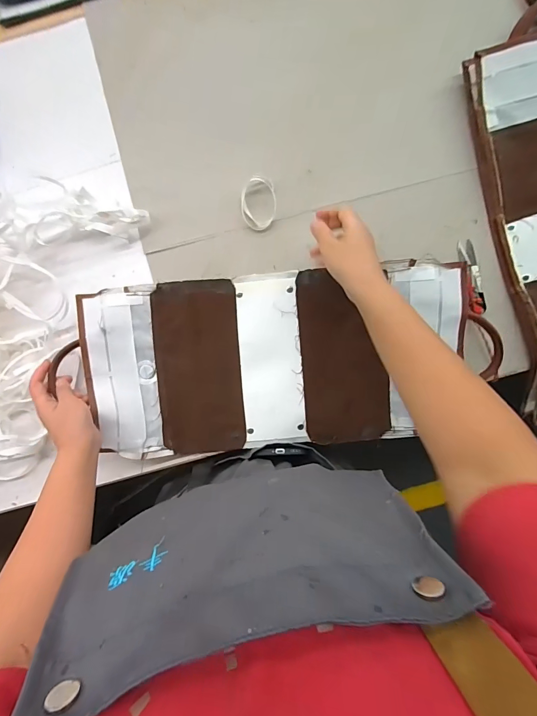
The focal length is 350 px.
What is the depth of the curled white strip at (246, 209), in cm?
49.5
